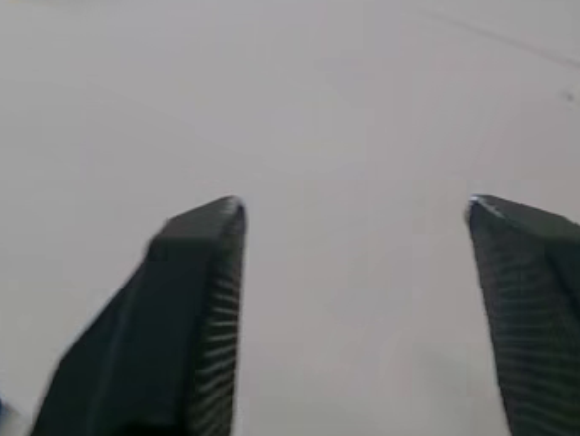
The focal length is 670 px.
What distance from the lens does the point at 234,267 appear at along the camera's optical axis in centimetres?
8.4

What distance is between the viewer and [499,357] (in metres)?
0.09

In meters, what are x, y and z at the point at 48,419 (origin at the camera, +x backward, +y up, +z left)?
(-0.063, -0.018, 0.022)

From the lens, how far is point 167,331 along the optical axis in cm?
6.5

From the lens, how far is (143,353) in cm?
6.3

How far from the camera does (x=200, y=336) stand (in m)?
0.07

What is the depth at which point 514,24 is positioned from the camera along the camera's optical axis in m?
0.26

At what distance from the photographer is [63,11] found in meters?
0.26

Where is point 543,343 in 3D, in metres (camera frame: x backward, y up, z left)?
(-0.073, -0.013, -0.027)

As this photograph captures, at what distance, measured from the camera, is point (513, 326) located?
8.3cm

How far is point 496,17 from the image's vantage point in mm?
263

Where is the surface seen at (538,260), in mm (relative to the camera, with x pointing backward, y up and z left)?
(-74, -5, -28)
